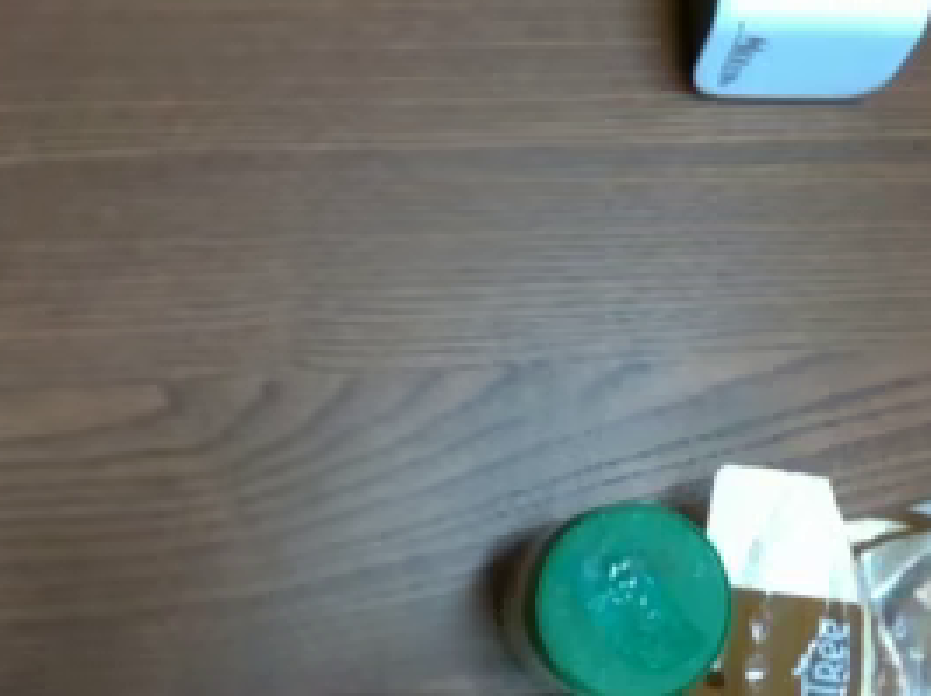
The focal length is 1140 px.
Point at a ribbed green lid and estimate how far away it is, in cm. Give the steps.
Position in the image: (631, 585)
Edges: (533, 603), (729, 603)
Size in the image = 729 - 533 = 196 px
Real size ≈ 6.5 cm
Depth = focal length · real size / size in the image = 1140 · 6.5 / 196 = 37.8 cm
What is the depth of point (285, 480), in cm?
43.2
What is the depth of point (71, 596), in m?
0.411
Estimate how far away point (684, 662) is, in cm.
37.3
